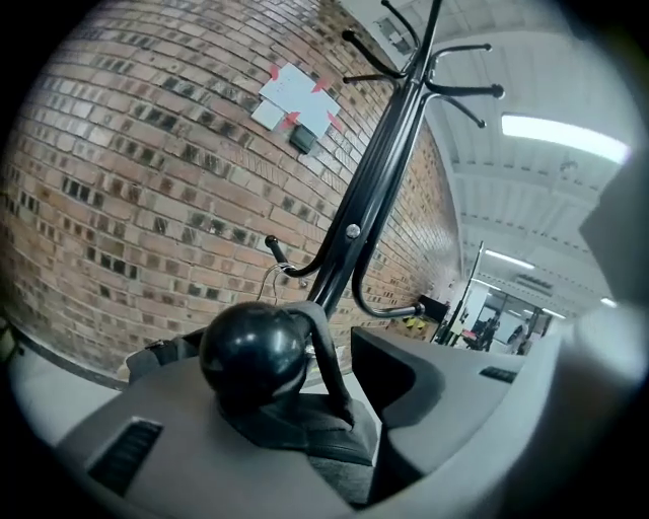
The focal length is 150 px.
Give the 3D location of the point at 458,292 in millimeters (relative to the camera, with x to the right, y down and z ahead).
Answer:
(3076, 780, 2848)

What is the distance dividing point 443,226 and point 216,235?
7.438ft

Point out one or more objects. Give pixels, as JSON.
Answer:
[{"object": "bag strap", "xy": [323, 334]}, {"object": "round black hook knob", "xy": [254, 355]}]

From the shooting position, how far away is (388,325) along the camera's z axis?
59.30 inches

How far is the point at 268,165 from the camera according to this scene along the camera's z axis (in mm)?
466

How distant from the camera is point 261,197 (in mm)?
492

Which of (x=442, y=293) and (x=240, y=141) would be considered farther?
(x=442, y=293)

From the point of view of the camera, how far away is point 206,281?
18.22 inches

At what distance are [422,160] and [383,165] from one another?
4.319ft

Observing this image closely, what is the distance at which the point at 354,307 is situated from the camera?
1024 mm

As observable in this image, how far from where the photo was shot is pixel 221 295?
50.8 cm

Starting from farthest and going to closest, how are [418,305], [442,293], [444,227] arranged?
[442,293]
[444,227]
[418,305]

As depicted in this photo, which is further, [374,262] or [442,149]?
[442,149]

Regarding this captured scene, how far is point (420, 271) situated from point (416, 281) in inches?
4.89

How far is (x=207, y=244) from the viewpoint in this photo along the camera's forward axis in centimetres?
43.5

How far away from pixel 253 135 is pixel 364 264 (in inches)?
21.96

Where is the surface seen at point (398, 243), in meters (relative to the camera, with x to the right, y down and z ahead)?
(0.546, -0.114, 1.092)

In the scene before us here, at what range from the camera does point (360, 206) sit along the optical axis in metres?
0.14
